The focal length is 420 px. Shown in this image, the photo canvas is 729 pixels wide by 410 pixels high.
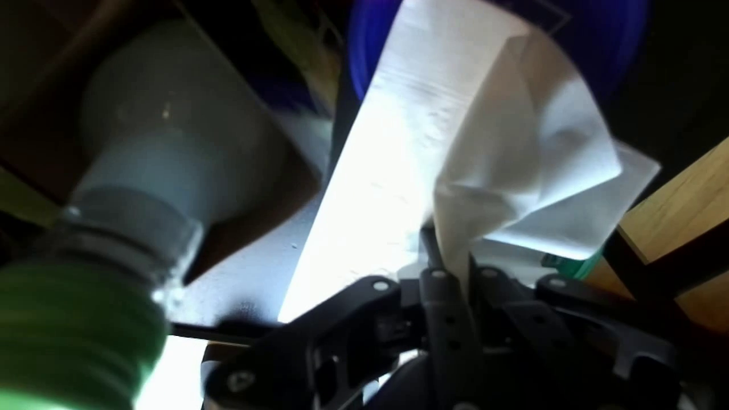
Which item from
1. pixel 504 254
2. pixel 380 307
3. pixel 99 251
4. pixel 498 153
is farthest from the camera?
pixel 504 254

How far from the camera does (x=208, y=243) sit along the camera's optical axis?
0.110 m

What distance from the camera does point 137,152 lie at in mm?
79

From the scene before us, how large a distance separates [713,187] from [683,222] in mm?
138

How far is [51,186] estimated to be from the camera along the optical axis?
8.8cm

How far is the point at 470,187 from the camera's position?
15.0cm

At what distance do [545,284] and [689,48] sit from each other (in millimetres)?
154

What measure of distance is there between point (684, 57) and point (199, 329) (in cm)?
34.2

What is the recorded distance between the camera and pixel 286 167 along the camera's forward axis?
0.105 metres

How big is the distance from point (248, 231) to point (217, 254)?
0.010 m

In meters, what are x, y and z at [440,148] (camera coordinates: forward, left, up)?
(0.155, -0.027, 0.022)

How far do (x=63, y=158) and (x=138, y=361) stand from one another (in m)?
0.055

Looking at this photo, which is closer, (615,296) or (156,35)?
(156,35)

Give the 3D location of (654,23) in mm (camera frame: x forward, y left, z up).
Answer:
(185, -127, 81)

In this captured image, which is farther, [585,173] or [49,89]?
[585,173]

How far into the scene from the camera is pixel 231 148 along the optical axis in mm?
93

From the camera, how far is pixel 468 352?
87 millimetres

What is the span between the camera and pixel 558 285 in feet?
0.394

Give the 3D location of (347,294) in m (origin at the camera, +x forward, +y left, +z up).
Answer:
(0.116, 0.005, -0.024)

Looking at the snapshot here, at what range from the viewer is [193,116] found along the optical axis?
0.286ft

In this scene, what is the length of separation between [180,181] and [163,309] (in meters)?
0.027

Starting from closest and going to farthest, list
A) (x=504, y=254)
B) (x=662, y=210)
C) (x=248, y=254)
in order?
1. (x=504, y=254)
2. (x=248, y=254)
3. (x=662, y=210)

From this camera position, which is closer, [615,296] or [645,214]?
[615,296]
